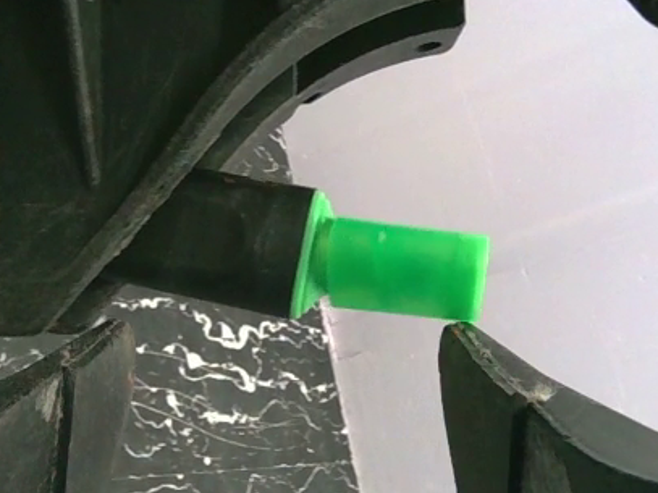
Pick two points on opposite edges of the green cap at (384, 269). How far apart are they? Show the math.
Physical span ≈ 3.6 cm
Opposite edges: (301, 252), (483, 290)
Span in the image = √((483 - 301)² + (290 - 252)²) = 186 px
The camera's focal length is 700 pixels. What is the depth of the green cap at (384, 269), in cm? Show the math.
Depth = focal length × physical span / span in the image = 700 × 3.6 / 186 = 13.5 cm
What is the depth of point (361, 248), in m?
0.14
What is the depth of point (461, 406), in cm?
12.5
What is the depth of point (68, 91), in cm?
13.3
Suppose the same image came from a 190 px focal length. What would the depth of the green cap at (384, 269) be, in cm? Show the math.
Depth = focal length × physical span / span in the image = 190 × 3.6 / 186 = 3.7 cm
